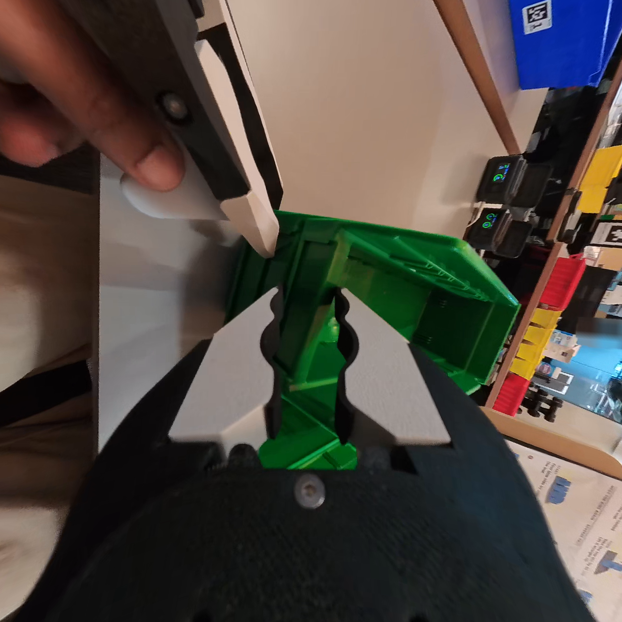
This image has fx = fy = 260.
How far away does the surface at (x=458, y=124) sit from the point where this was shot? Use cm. 37.8 cm
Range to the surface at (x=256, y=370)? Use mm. 81 mm
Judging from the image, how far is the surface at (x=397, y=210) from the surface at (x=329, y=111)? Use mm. 159 mm
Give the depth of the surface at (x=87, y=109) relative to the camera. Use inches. 2.9 in
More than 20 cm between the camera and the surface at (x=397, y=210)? Yes
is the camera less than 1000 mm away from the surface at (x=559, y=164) No
